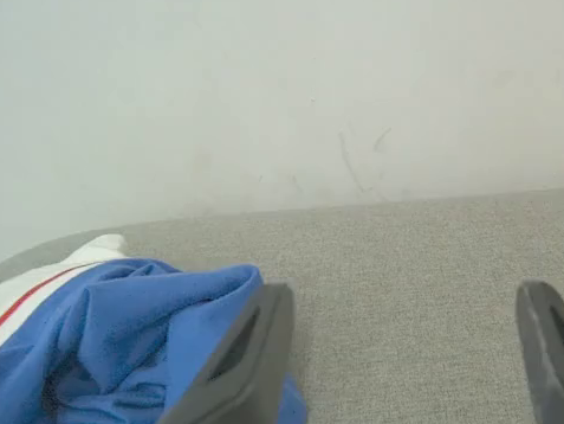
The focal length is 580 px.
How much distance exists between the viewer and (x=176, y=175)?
0.636 metres

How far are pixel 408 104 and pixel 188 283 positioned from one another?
1.119 ft

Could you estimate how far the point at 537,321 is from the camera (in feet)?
0.281

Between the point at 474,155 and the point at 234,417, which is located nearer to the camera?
the point at 234,417

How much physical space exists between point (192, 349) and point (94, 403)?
2.12 inches

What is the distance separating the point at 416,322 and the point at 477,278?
5.3 cm

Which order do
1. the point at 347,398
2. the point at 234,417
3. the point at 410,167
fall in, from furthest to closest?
the point at 410,167
the point at 347,398
the point at 234,417

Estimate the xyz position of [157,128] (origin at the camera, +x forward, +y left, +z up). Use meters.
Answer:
(0.609, 0.116, 0.080)

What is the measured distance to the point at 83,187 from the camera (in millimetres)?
661

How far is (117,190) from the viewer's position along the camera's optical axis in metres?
0.657

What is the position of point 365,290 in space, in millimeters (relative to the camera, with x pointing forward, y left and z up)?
(353, -50, -48)

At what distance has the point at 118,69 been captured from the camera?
581 mm

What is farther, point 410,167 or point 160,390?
point 410,167

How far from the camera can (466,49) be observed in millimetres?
515

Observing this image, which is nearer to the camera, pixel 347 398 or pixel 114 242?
pixel 347 398

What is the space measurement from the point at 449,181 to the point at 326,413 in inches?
14.60

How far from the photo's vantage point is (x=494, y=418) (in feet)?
0.819

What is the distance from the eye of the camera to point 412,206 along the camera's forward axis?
44.5 cm

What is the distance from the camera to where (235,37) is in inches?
21.50

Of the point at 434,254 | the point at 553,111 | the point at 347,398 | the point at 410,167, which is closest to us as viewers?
the point at 347,398

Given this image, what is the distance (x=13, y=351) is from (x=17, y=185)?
0.409 m

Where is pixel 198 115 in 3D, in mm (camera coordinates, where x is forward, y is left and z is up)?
(595, 77, 91)

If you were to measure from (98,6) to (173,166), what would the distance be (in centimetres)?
16.0
